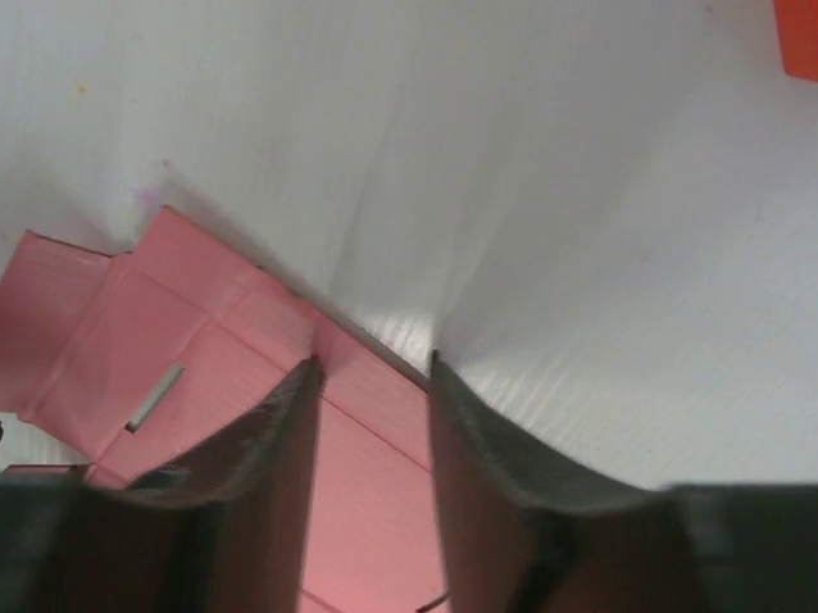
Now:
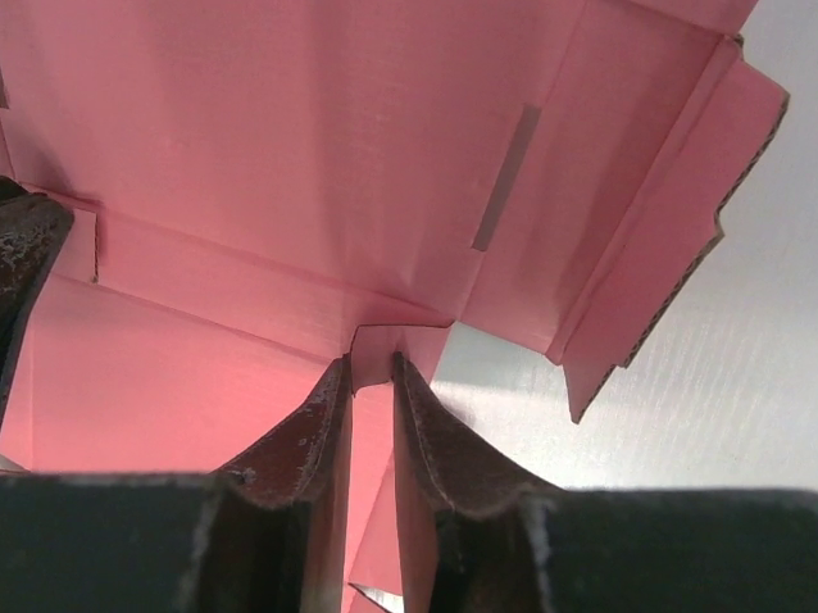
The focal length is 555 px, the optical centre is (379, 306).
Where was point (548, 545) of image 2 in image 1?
on the gripper
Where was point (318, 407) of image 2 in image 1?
on the gripper
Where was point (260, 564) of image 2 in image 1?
on the gripper
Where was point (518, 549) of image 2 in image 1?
on the gripper
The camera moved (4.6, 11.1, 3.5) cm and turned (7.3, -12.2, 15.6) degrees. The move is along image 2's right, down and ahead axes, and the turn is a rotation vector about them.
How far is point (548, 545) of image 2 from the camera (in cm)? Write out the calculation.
Match in image 1: it moves with the camera, so can't triangulate
Depth: about 3.1 cm
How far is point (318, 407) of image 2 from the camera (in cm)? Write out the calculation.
Match in image 1: it moves with the camera, so can't triangulate
Depth: about 10.6 cm
